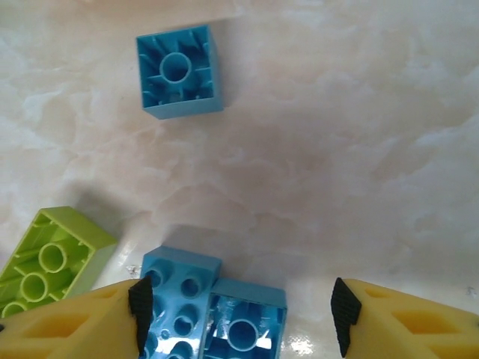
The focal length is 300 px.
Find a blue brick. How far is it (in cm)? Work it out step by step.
Location: (178, 60)
Opposite edges: (173, 31), (184, 115)
Apparent span = sqrt((184 - 173)**2 + (115 - 31)**2) = 85 px
Actual span ~ 3.5 cm
Distance from the camera = focal length * actual span / apparent span = 300 * 3.5 / 85 = 12.4 cm
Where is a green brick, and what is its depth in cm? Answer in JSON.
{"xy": [63, 250], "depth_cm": 12.7}
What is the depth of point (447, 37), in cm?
13.2
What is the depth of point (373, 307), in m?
0.070
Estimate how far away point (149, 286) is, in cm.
9.7
